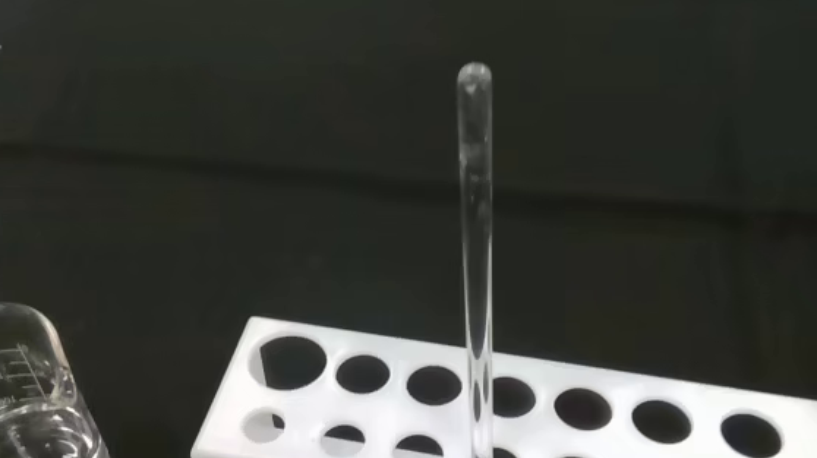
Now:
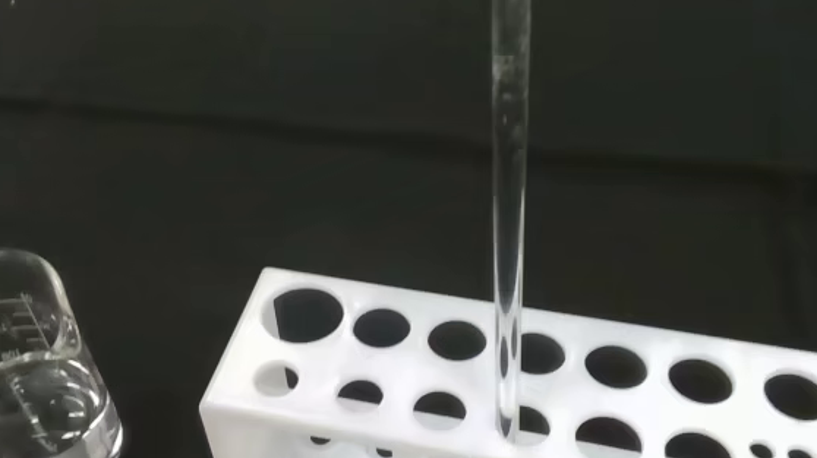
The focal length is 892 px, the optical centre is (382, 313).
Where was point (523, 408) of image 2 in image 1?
[496, 450]
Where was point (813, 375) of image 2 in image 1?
[765, 414]
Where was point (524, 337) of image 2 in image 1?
[496, 381]
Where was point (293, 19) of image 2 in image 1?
[274, 64]
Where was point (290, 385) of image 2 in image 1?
[277, 430]
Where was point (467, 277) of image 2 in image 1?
[444, 318]
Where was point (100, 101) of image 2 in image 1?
[87, 146]
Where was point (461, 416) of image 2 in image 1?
[439, 457]
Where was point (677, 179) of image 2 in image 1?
[642, 219]
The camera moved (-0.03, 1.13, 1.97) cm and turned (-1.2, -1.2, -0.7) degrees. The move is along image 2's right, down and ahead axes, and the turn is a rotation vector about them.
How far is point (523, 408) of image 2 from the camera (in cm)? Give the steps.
Same point in image 1: (496, 450)
Lens distortion: small
Without the rotation = (496, 450) rotated by (1.2, 1.2, 0.7) degrees = (513, 433)
Shift in y = 433 - 408 = 25 px
Pixels from centre = 433 - 313 = 120 px
Depth = (focal length * move down - pixels from centre * move ahead) / shift = (892 * 1.13 - 120 * 1.97) / 25 = (1007.96 - 236.4) / 25 = 771.56 / 25 = 30.9 cm
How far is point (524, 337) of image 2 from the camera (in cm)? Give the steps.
Same point in image 1: (496, 381)
Lens distortion: small
Without the rotation = (496, 381) rotated by (1.2, 1.2, 0.7) degrees = (514, 364)
Shift in y = 364 - 337 = 27 px
Pixels from centre = 364 - 313 = 51 px
Depth = (focal length * move down - pixels from centre * move ahead) / shift = (892 * 1.13 - 51 * 1.97) / 27 = (1007.96 - 100.47) / 27 = 907.49 / 27 = 33.6 cm
